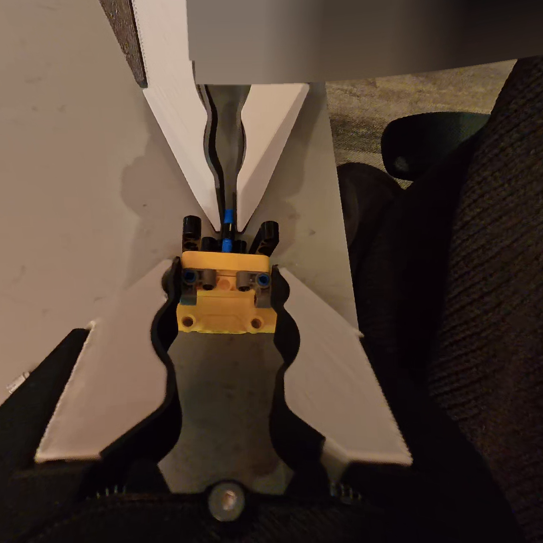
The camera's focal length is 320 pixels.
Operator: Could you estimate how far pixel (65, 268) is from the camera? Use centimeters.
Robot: About 14.3 centimeters from the camera.
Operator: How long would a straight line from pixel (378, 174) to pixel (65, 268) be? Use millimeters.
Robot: It's about 312 millimeters.
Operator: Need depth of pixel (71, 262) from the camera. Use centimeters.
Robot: About 14.5 centimeters.
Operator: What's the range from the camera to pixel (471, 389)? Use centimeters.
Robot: Around 15.8 centimeters.
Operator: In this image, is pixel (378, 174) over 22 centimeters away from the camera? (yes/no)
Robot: yes
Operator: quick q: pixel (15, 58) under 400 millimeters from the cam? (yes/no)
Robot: yes
